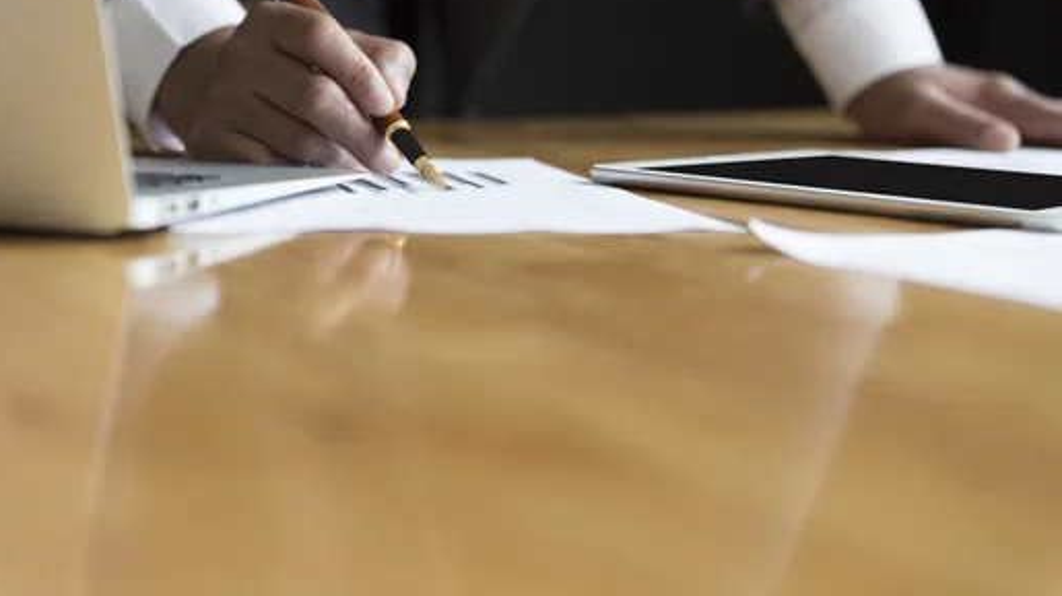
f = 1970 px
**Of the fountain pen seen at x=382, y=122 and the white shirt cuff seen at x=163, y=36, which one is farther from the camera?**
Looks like the white shirt cuff.

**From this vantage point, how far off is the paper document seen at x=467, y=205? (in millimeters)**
Around 810 mm.

